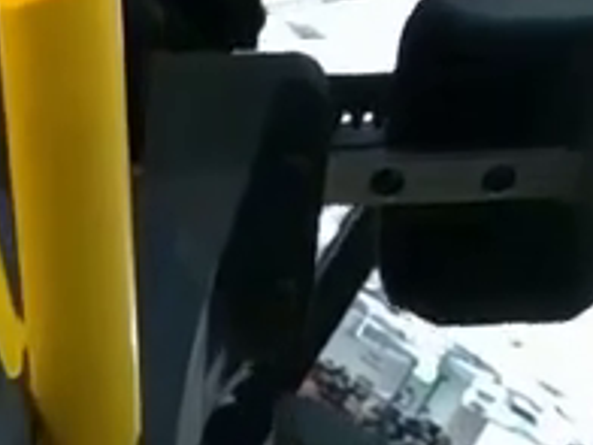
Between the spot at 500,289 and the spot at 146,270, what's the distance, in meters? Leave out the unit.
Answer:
0.089
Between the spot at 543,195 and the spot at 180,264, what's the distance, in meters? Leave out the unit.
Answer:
0.080
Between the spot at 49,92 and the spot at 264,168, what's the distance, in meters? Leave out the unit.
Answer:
0.077
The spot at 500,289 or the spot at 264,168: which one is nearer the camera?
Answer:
spot at 264,168
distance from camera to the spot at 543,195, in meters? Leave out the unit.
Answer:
0.194
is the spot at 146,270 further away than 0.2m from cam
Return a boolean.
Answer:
False
